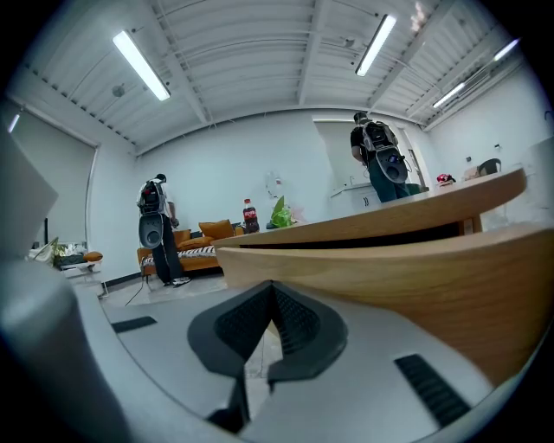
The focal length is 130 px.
Given the surface at 164,171 and the surface at 341,191, return the one closer to the camera.
=> The surface at 341,191.
Estimate the distance that separates the surface at 230,105 and the surface at 167,246. (in cm)
=> 271 cm.
what is distance of the surface at 230,163 to the camera
(in cm)
=> 219 cm.
Estimate depth: the surface at 167,246. (in cm)
=> 129 cm.
Checking: how far is the surface at 254,136 from my camera right now? (in cm)
=> 225 cm.
Estimate how far from the lens the surface at 293,170 is. (in cm)
=> 221 cm.
From the camera, how far is the surface at 230,105? (in cm)
=> 202 cm.
